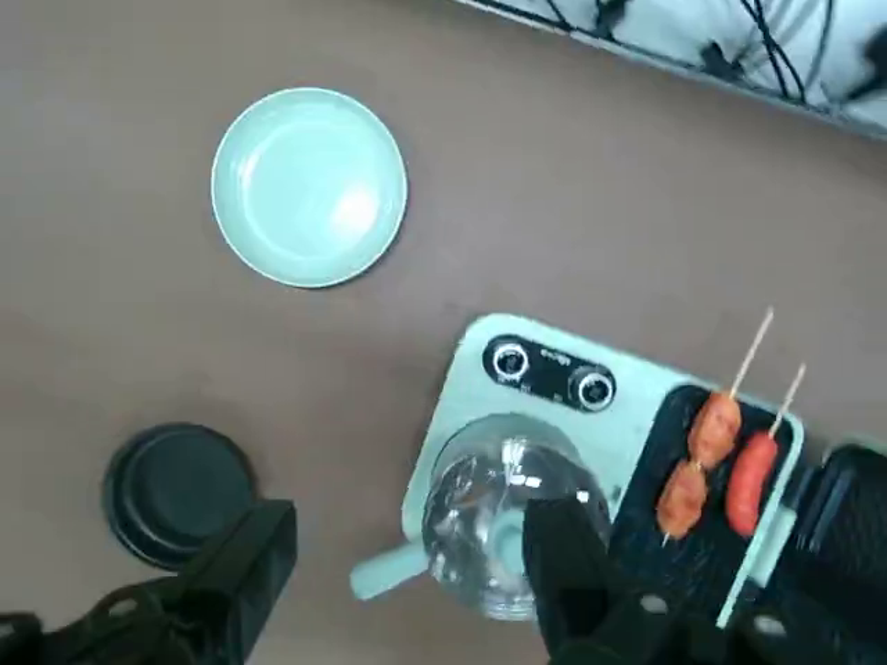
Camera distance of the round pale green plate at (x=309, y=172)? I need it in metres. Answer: 0.553 m from the camera.
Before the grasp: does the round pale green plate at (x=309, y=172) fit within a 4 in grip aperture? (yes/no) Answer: No
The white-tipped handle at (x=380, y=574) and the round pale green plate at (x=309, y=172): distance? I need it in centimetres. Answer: Approximately 40.0 cm.
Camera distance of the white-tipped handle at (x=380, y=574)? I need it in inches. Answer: Around 19.0 in.
